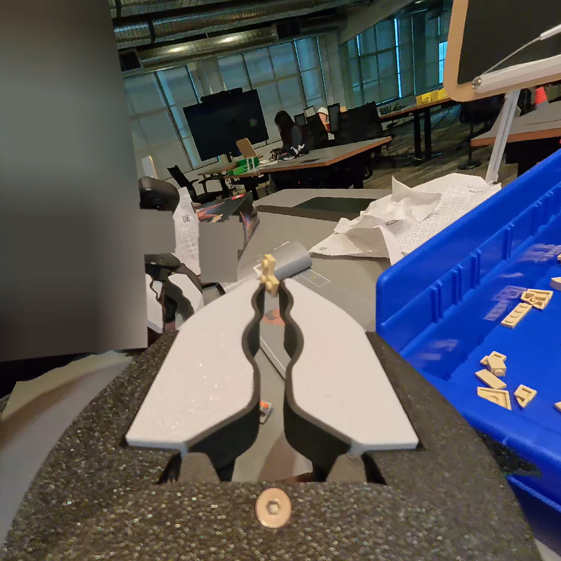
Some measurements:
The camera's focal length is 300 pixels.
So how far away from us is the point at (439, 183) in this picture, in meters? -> 0.425 meters.
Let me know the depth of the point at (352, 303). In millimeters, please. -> 322 millimeters.
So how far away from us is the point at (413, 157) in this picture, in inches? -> 192.5 inches.
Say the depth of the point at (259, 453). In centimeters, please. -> 19.2 centimeters.
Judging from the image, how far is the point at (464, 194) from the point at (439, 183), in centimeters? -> 4.3 centimeters.
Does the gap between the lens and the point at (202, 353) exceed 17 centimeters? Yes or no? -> No.
